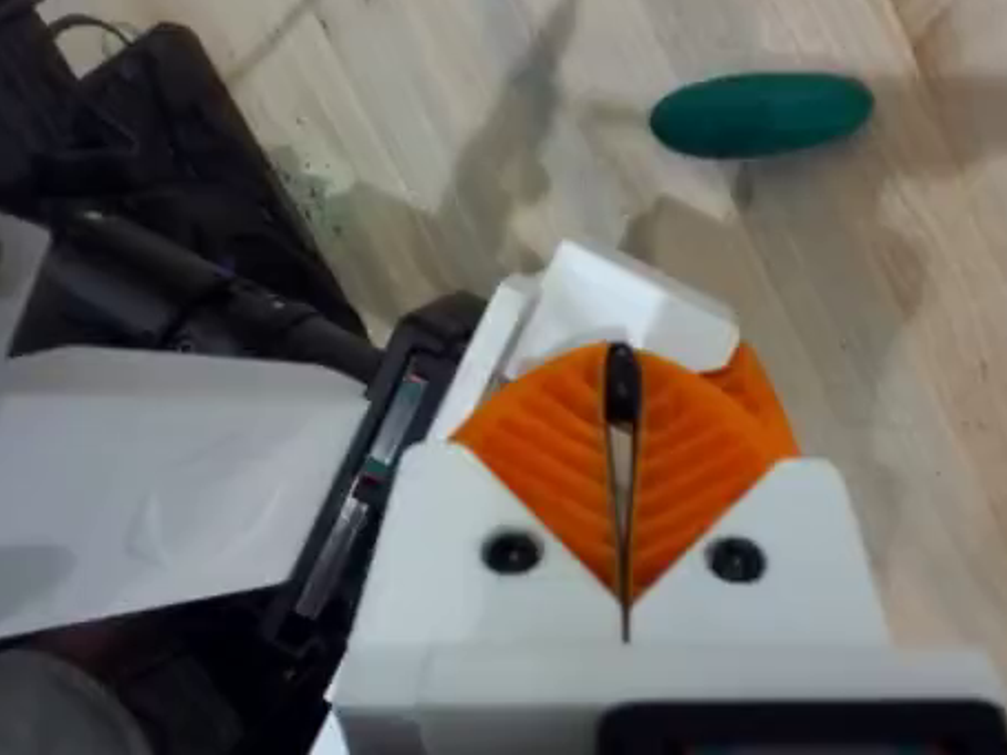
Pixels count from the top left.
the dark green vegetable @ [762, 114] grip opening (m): 0.03
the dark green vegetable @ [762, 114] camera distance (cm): 34
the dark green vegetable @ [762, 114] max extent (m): 0.09
